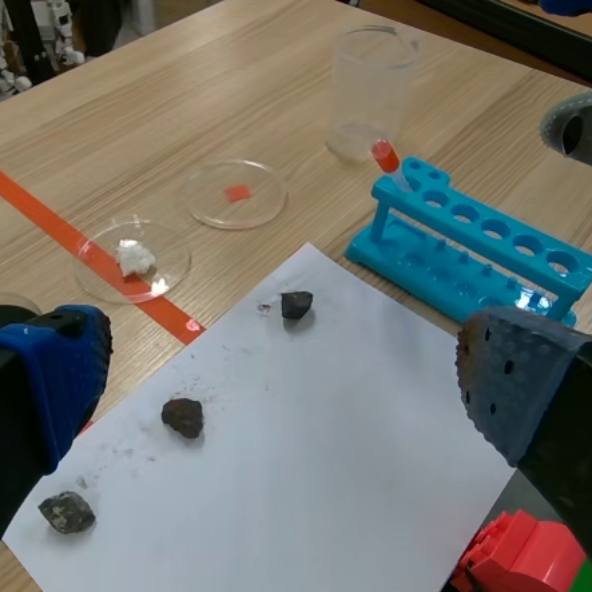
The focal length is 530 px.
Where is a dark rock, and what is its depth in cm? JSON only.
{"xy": [70, 515], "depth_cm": 28.1}
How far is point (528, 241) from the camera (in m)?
0.34
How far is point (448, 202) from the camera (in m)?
0.36
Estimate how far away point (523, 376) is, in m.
0.10
